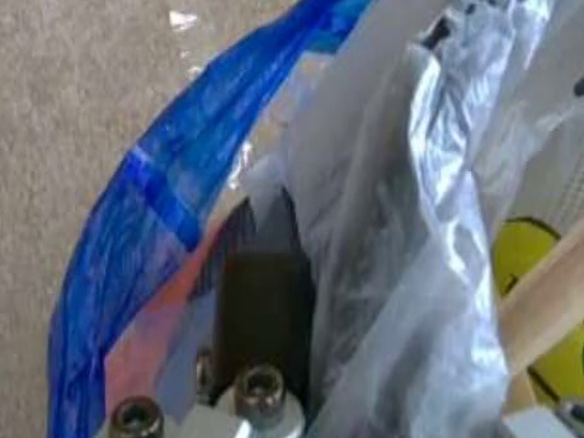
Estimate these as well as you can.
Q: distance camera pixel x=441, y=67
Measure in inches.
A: About 5.4 in from the camera.
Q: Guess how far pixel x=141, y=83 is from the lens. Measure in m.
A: Somewhere near 0.467 m.
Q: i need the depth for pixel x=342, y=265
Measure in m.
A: About 0.129 m.
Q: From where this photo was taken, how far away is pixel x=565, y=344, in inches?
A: The depth is 10.0 in.
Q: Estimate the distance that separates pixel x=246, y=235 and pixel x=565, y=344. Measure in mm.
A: Looks like 158 mm.
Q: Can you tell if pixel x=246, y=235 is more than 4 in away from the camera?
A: yes
